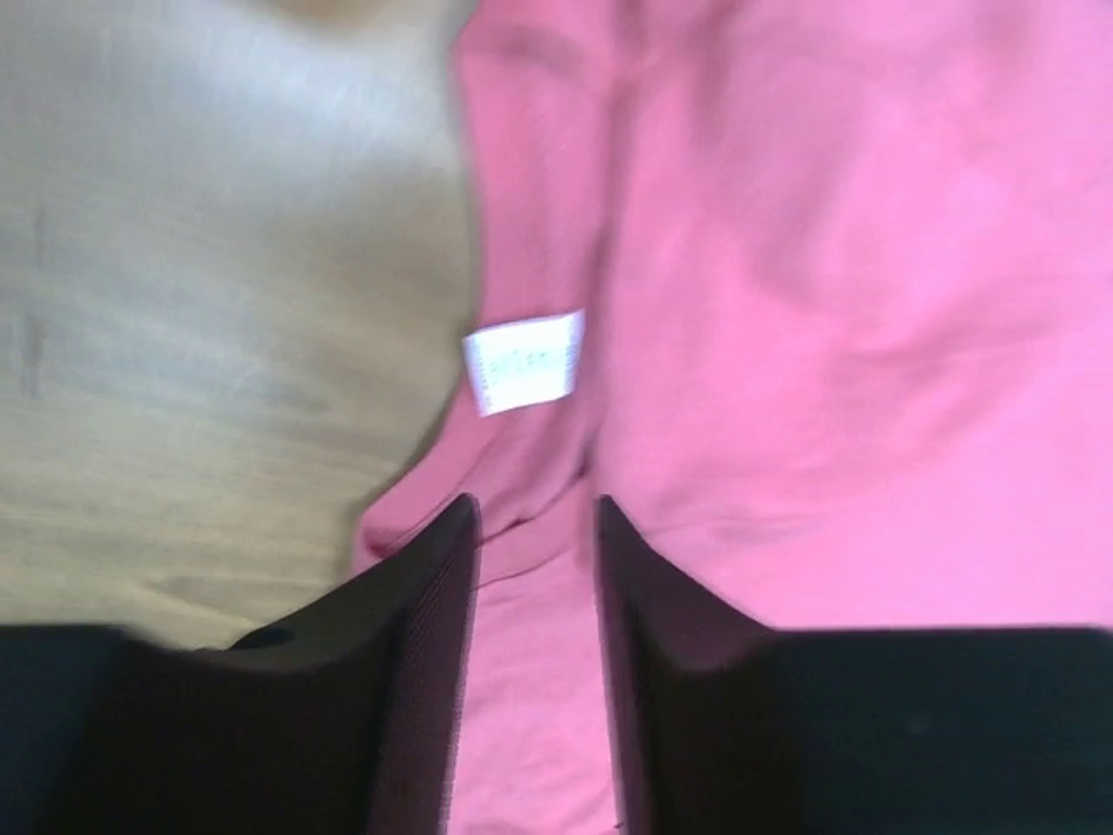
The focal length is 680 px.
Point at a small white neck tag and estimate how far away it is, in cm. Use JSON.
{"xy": [519, 360], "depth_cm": 20.9}
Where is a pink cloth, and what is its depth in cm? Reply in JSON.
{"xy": [825, 218], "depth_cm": 21.4}
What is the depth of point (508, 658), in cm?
24.6
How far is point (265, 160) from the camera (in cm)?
18.1
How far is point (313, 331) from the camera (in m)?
0.20
